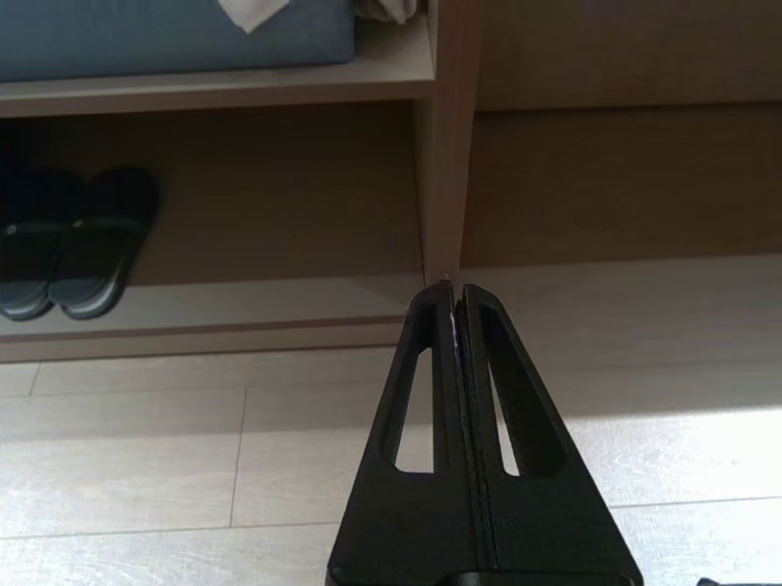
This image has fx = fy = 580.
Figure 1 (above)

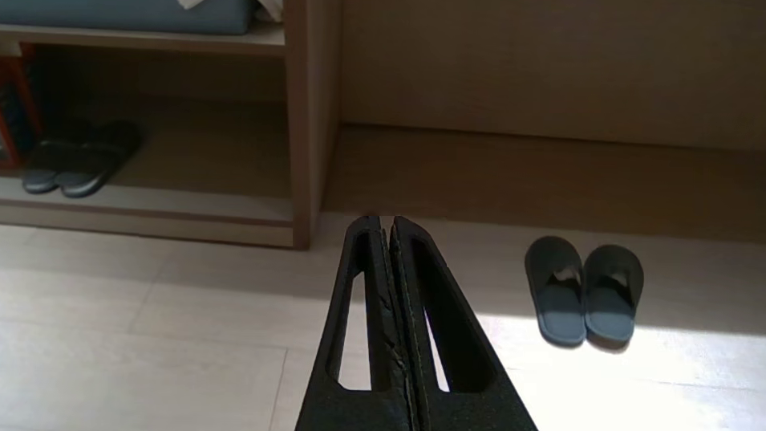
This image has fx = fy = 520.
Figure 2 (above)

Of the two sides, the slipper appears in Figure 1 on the left.
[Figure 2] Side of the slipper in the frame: right.
